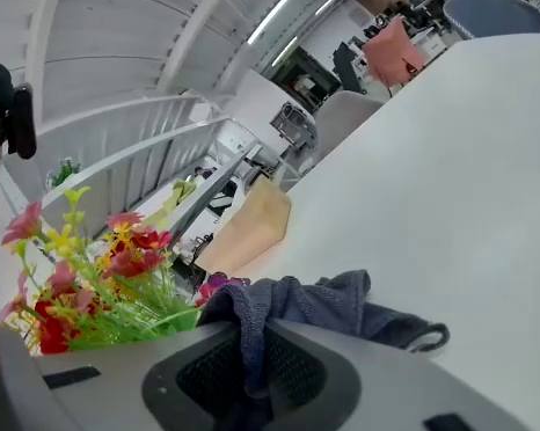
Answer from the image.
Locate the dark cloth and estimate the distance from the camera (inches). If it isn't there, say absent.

(315, 299), 4 in

